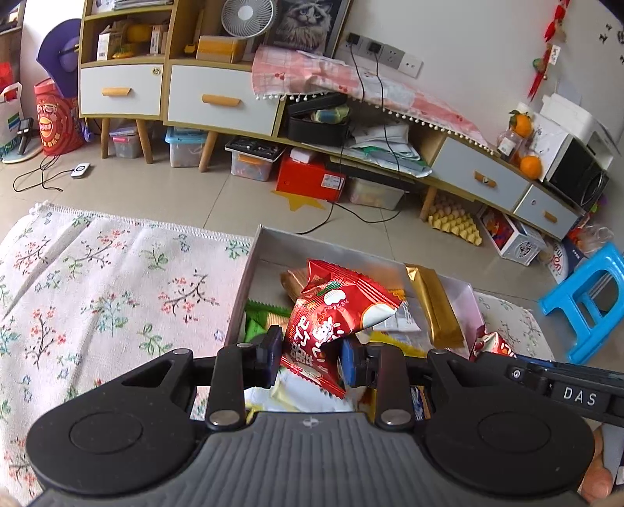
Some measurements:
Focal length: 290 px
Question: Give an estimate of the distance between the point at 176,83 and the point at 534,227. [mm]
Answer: 1573

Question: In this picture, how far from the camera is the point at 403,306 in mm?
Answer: 277

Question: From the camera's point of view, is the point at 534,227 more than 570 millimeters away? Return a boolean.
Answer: true

